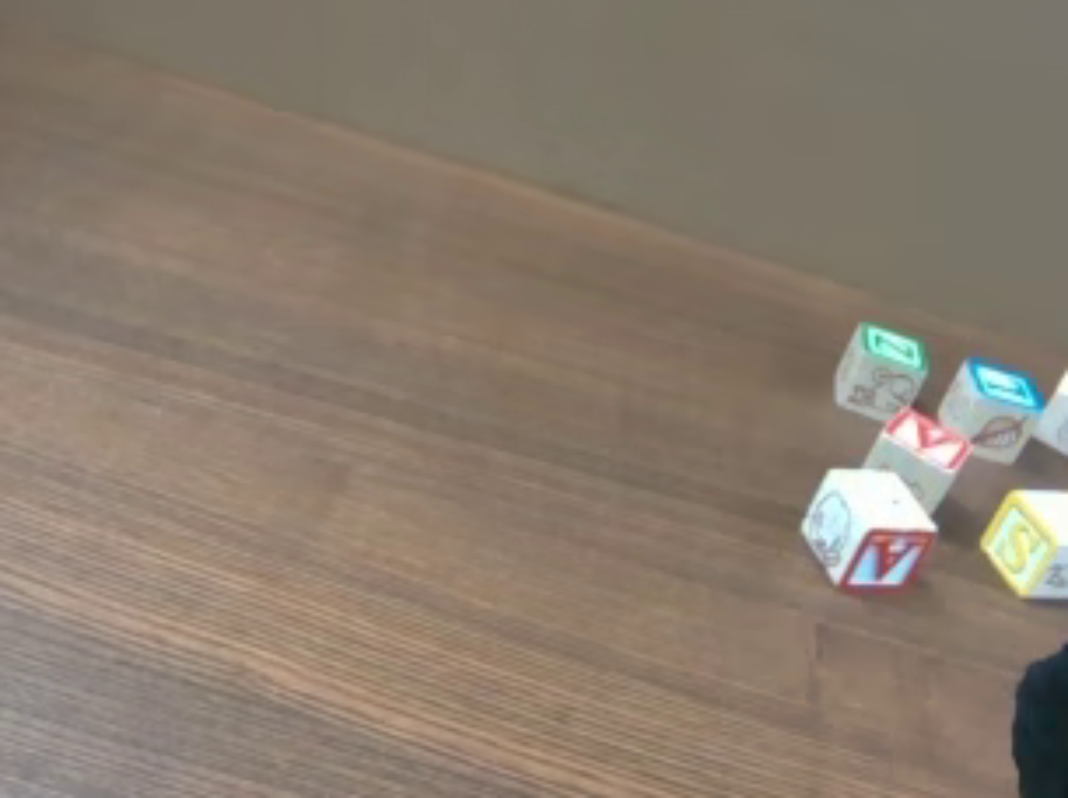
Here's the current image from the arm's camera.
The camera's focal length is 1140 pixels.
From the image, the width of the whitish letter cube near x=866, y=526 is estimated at 44 mm.
